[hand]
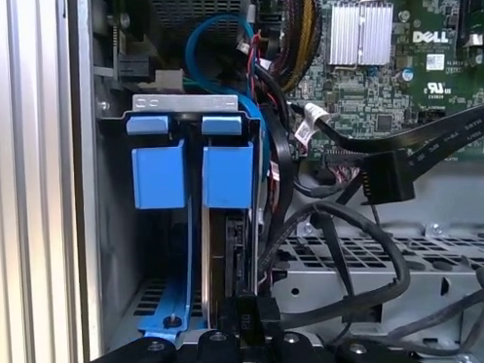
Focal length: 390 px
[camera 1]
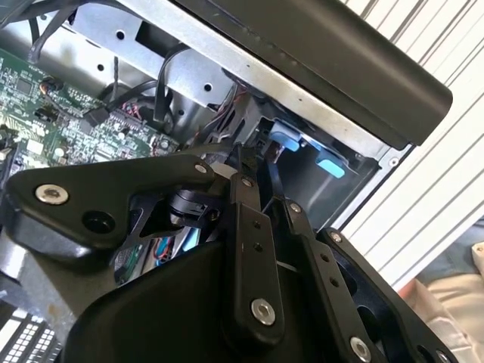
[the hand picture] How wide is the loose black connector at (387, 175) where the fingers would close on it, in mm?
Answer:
13 mm
